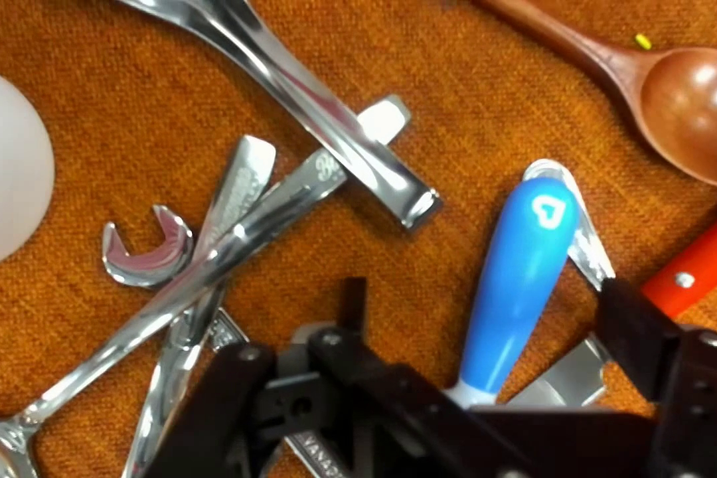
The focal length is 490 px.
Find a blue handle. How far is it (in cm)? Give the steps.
Location: (538, 220)
Edge pixels: (479, 282), (545, 304)
Size in the image = sqrt((545 - 479)^2 + (304 - 282)^2) = 70 px
True size: about 2.3 cm
Distance from the camera = focal length * true size / size in the image = 490 * 2.3 / 70 = 16.1 cm
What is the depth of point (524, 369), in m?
0.18
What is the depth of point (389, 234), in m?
0.17
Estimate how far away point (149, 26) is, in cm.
15.6
